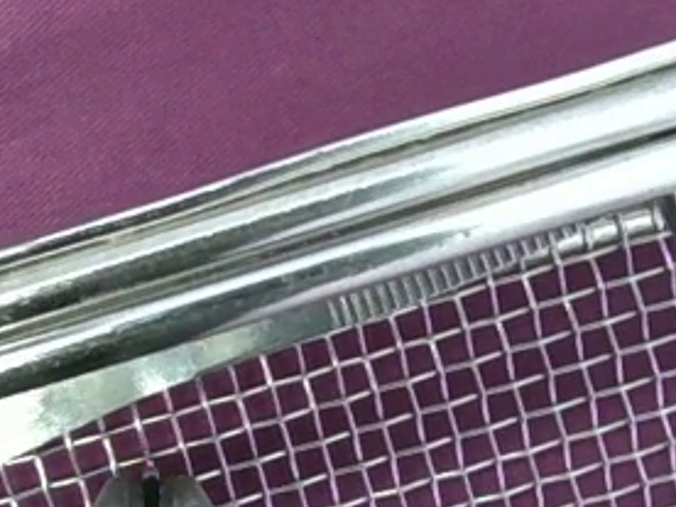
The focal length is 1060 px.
[request] Give me the depth of the point at [486, 424]. [centimetres] A rough figure will do. Don't use digits.
[reply] sixteen centimetres
[request] Give me the depth of the point at [277, 138]. [centimetres] A rough figure will do. Don't use digits.
[reply] fifteen centimetres
[request] Give me the depth of the point at [469, 353]. [centimetres] A rough figure will do. Don't use digits.
[reply] sixteen centimetres
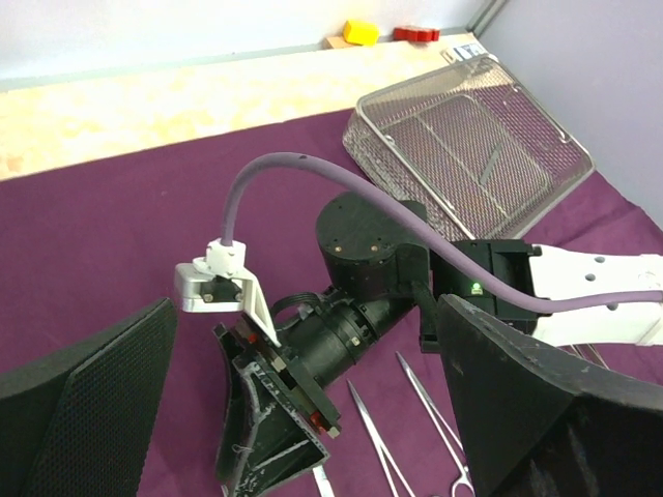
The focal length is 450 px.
[request] Give me the depth of the point at [116, 392]. [centimetres] A rough figure will do. Don't use digits.
[reply] ten centimetres
[request] Give me the depth of the point at [649, 283]. [centimetres] A rough figure will do. Don't use digits.
[reply] thirty centimetres
[request] Give me the depth of the point at [300, 368]. [centimetres] A rough figure will do. Don't use digits.
[reply] thirty centimetres
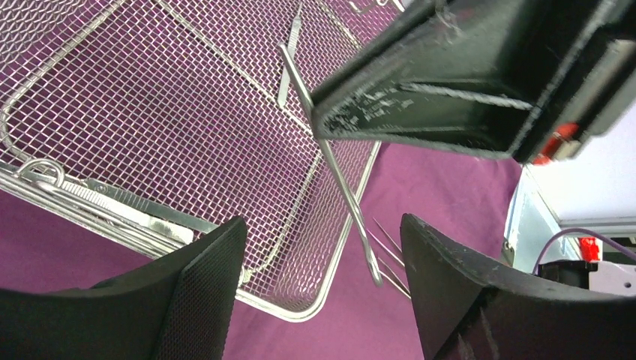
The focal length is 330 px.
[request] Give me the depth of the point at [181, 47]. [centimetres] A rough figure will do. Don't use digits.
[reply] twenty-seven centimetres
[request] Give me the depth of the point at [389, 140]. [centimetres] A rough figure will do. Don't use digits.
[reply] thirteen centimetres
[request] Give me the depth of the point at [159, 112]. [centimetres] A rough figure will do. Don't use digits.
[reply] twenty-five centimetres
